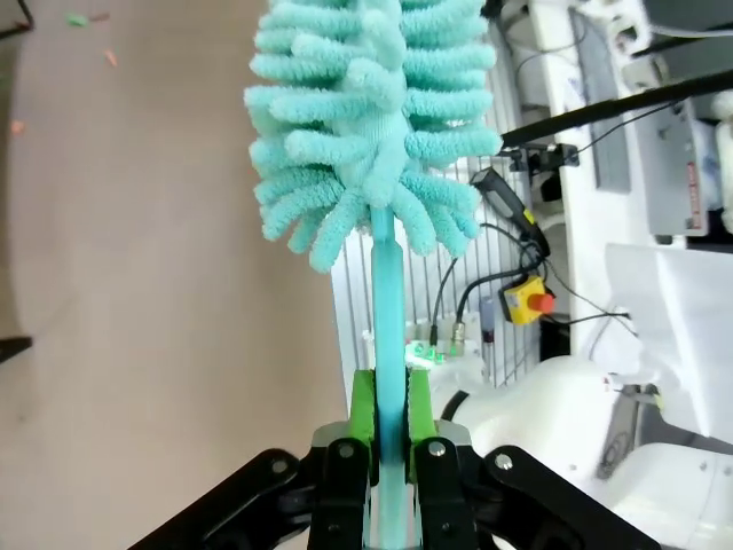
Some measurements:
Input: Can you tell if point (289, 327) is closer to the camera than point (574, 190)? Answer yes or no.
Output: yes
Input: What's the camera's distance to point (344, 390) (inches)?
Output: 21.3 inches
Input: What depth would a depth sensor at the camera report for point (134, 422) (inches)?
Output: 16.7 inches
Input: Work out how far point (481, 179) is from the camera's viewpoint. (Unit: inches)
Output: 29.7 inches
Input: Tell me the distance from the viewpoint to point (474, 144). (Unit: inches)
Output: 4.1 inches
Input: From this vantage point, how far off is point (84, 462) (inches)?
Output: 15.5 inches
